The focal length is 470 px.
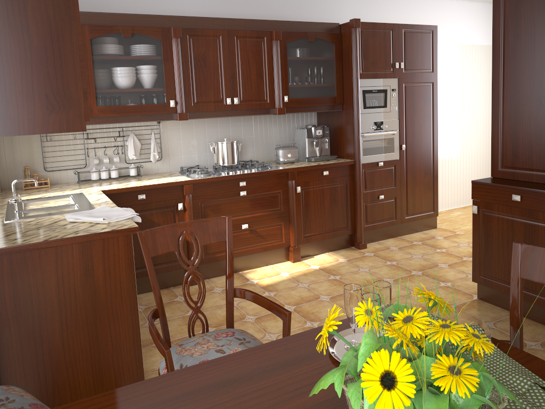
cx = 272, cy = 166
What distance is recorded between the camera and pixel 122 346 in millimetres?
2159

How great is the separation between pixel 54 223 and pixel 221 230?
1068 mm

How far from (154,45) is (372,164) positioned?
7.18ft

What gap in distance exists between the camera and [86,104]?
79.4 inches

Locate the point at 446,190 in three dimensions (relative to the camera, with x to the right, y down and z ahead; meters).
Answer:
(2.09, 0.29, 5.65)

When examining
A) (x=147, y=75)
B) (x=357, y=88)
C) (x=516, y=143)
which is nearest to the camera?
(x=516, y=143)

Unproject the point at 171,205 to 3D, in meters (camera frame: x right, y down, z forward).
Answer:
(-0.75, 0.29, 3.50)

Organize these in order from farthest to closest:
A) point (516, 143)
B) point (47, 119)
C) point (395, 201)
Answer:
point (395, 201), point (516, 143), point (47, 119)

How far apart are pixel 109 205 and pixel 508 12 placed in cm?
261

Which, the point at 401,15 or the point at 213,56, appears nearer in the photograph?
the point at 213,56

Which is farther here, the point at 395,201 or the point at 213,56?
the point at 395,201

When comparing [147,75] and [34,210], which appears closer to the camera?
[34,210]

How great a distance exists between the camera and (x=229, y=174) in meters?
3.66

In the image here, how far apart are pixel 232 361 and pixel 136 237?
2.50 metres

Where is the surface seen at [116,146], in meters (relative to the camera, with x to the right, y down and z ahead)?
(-1.26, -0.17, 3.80)

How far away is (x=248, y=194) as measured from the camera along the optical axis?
378 centimetres

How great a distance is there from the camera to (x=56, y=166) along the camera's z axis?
11.9ft

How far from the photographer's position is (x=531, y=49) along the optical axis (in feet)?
8.94

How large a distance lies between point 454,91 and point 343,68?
79.0 inches

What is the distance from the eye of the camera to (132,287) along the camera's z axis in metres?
2.16

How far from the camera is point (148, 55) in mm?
3440

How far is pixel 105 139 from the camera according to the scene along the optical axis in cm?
379

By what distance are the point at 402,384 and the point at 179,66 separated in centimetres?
317
